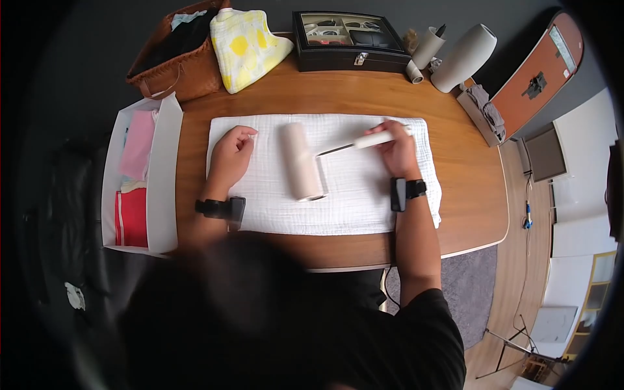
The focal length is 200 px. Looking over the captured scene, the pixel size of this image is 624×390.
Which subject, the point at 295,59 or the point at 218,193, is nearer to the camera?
the point at 218,193

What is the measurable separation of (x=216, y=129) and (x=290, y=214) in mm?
262

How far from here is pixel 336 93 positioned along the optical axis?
49.5 cm

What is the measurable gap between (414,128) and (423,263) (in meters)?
0.33

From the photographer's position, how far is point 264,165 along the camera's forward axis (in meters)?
0.42

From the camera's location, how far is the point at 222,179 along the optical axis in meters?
0.35

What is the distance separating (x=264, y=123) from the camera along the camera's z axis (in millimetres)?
427

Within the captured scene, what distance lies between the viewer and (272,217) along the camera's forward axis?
1.313 ft

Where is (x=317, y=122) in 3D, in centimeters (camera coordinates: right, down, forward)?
(-0.2, -15.7, 44.3)

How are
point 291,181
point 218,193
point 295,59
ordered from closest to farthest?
point 218,193 → point 291,181 → point 295,59

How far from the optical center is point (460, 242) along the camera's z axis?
443 millimetres

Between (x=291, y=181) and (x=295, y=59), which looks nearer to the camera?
(x=291, y=181)

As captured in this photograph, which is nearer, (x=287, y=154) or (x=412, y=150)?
(x=412, y=150)

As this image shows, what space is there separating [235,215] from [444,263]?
135.5cm

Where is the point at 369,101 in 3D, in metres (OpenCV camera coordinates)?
(0.137, -0.238, 0.490)

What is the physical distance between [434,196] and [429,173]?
6.0 centimetres

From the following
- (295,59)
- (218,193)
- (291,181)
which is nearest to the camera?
(218,193)

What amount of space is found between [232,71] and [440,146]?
0.58 metres

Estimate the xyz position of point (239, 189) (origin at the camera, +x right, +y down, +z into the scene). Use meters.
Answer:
(-0.168, -0.002, 0.399)

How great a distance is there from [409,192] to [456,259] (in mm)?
1211

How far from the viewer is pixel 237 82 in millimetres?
425

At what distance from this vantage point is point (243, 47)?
380mm

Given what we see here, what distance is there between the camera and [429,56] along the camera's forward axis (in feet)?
1.57
